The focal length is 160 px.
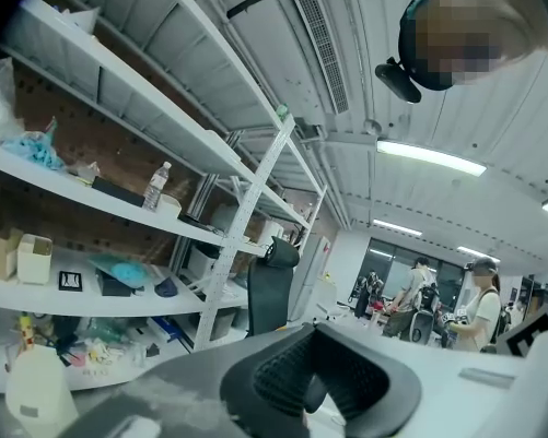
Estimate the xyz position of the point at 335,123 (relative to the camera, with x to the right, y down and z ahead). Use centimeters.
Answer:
(76.3, -130.2, 198.2)

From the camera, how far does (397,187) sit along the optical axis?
2.39 m

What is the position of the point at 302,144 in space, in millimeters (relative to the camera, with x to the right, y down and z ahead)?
(353, -1010, 2136)

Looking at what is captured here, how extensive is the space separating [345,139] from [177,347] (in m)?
2.71

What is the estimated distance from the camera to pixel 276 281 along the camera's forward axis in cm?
95.0

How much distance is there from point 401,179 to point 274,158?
2.32 metres

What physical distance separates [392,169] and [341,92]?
150.9cm

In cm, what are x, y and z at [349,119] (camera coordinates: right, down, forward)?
(88.6, -128.8, 180.2)

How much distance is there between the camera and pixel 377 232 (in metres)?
4.38

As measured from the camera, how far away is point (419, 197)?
2251 mm

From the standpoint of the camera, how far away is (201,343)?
89.5 cm

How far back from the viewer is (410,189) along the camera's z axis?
2230mm

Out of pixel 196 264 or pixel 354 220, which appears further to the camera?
pixel 354 220

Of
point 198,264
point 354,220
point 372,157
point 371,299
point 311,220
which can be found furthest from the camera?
point 354,220

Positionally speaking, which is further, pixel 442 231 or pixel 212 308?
pixel 442 231

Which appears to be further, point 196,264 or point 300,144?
point 300,144

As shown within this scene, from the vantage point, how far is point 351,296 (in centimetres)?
404.4

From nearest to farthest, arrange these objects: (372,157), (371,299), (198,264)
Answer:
(198,264) → (372,157) → (371,299)

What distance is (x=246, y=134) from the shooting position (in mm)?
1450

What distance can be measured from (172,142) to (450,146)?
103.21 inches

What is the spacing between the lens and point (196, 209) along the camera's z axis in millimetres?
1367

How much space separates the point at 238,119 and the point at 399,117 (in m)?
1.64

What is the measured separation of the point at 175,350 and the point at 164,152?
52.71 inches
